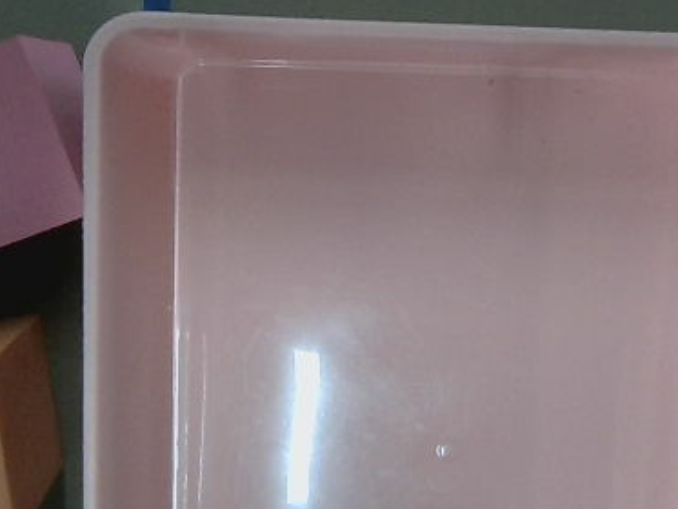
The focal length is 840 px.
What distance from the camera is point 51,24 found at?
30.6 cm

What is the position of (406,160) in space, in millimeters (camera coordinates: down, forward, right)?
(-36, 321, 26)

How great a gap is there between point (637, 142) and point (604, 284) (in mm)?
57

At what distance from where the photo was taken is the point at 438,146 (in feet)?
1.051

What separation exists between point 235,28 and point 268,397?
168 mm

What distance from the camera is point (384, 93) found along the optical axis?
0.315 metres

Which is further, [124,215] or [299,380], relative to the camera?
[299,380]

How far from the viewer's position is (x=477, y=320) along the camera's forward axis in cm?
33.6

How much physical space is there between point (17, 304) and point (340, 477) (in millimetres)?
145

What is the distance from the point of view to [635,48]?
22.5 cm

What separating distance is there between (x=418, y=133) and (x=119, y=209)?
0.126 meters

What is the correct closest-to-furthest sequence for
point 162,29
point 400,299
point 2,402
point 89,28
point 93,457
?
point 162,29, point 93,457, point 2,402, point 89,28, point 400,299

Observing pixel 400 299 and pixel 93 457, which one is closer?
pixel 93 457

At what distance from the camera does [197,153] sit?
31.6cm

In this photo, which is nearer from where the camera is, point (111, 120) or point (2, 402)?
point (111, 120)

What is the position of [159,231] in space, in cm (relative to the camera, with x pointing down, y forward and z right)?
(-0.8, 29.5, -6.3)

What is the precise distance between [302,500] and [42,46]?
20.2cm

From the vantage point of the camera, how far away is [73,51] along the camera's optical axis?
30.3 cm

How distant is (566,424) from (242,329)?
0.136 m

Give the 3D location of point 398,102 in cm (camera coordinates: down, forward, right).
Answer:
(-5.8, 31.6, 2.3)

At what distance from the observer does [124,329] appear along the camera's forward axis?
0.255 m

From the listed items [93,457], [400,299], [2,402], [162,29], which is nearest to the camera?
[162,29]

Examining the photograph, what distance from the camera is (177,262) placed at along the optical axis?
0.324m
